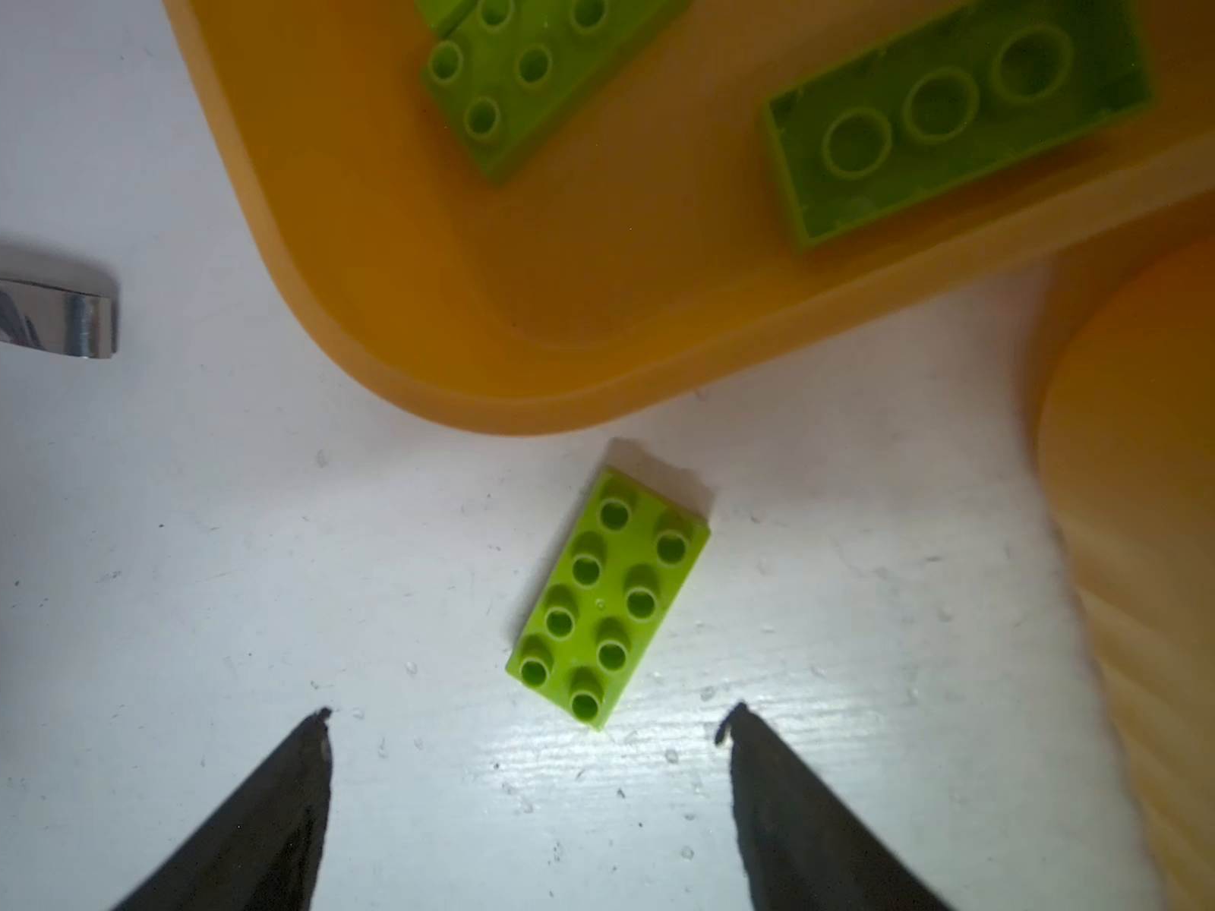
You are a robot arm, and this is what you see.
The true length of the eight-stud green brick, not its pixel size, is 2.6 inches.
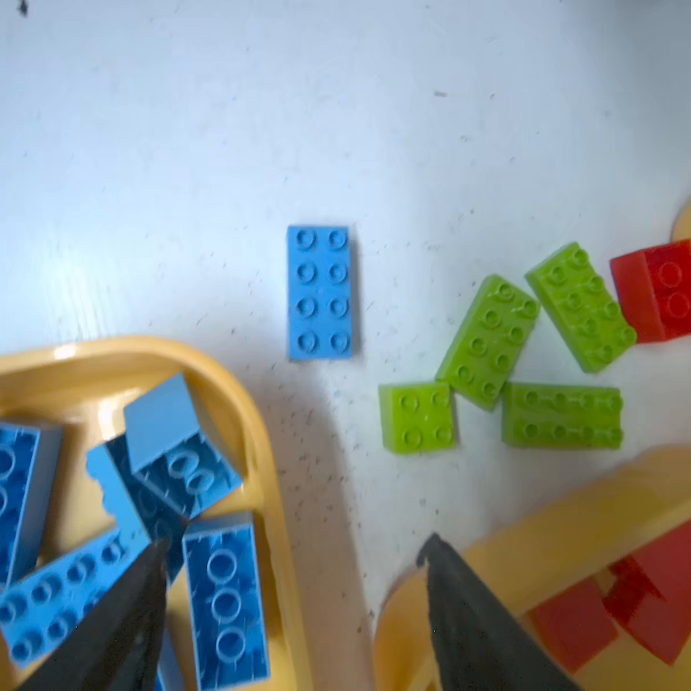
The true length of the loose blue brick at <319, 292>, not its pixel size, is 2.5 inches.
